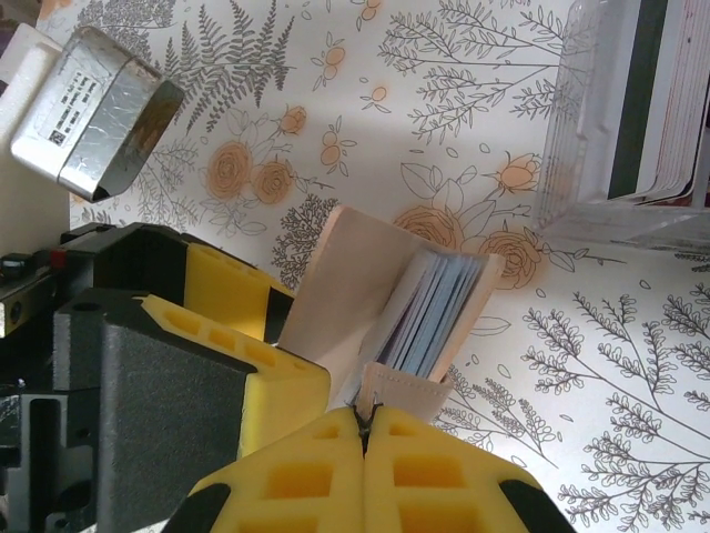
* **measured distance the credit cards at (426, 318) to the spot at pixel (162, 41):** 0.332 m
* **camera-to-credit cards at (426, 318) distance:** 0.141 m
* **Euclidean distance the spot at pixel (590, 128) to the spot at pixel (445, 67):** 0.093 m
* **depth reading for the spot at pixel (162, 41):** 0.341 m
